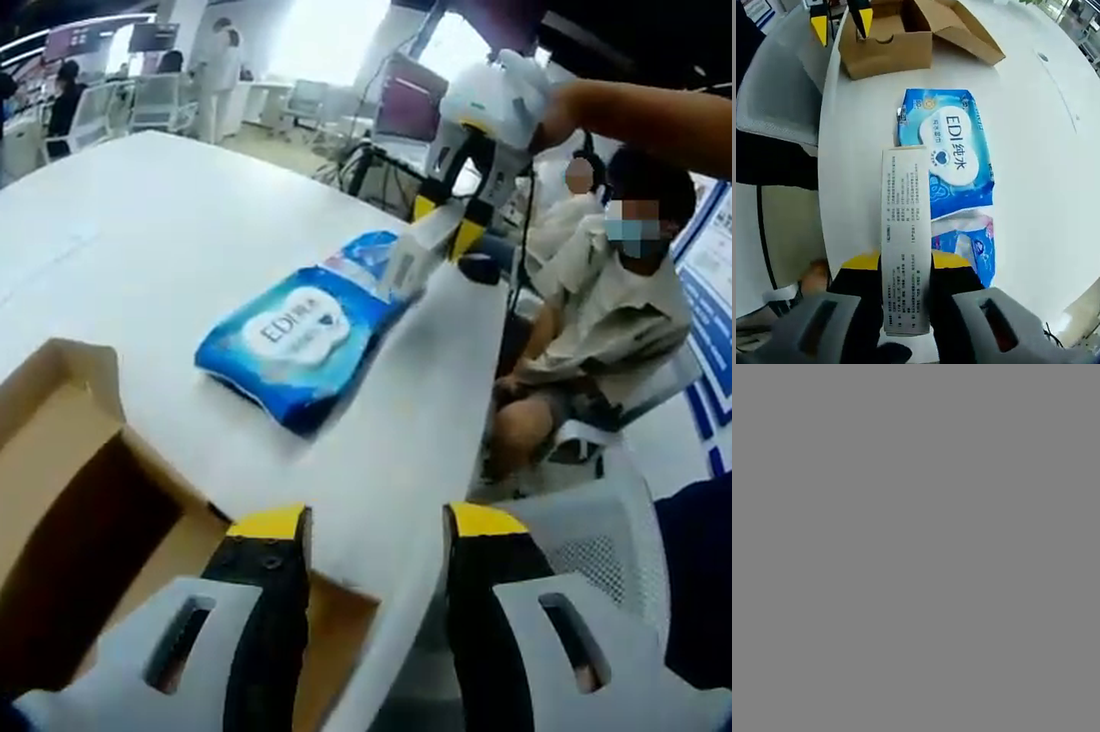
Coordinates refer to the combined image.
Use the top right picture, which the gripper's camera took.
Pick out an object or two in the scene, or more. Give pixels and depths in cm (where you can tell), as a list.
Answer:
- long white carton (905, 237): 8.8 cm
- table (1064, 150)
- wipes pack (948, 154): 20.8 cm
- open box (905, 31)

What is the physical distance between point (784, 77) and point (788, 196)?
3.405 feet

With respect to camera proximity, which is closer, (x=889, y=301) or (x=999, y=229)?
(x=889, y=301)

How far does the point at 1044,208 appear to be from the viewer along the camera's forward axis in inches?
9.23

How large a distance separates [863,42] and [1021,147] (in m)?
0.313

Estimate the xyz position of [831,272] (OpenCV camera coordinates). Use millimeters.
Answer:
(-139, 151, 221)

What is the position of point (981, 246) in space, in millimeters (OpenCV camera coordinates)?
(76, 77, 180)

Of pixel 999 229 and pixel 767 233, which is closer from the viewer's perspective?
pixel 999 229

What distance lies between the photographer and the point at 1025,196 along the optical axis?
238mm

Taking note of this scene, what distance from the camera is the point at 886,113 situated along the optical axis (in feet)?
0.842

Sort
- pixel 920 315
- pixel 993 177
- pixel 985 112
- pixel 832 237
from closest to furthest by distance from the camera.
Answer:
pixel 920 315 < pixel 993 177 < pixel 832 237 < pixel 985 112

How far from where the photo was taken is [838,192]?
239 millimetres

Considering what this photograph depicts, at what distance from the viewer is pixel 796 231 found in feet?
2.965

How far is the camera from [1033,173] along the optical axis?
0.243 metres

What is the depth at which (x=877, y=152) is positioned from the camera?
247 mm

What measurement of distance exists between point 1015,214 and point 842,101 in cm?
35.8

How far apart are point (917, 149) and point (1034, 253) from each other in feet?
0.924

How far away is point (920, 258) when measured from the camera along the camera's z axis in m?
0.085
